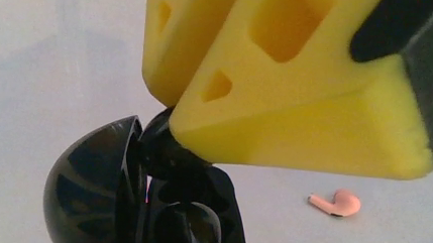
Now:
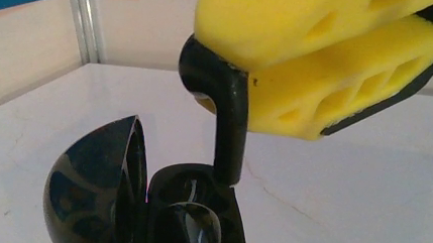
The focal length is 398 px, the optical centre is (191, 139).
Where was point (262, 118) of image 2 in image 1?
moved
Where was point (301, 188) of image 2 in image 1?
hidden
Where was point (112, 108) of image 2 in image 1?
[83, 21]
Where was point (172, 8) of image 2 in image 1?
out of view
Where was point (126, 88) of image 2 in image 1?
[100, 4]
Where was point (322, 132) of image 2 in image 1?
moved
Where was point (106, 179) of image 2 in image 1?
on the gripper
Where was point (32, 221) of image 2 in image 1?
out of view
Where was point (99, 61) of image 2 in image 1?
out of view
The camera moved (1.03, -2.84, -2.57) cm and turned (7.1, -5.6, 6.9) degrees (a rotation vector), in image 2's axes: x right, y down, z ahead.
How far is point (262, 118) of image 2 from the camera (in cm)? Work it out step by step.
Same point in image 1: it moved, so can't triangulate
Estimated depth: about 8.0 cm
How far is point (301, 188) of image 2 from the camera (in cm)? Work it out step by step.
Same point in image 1: hidden, so can't triangulate
Estimated depth: about 36.7 cm
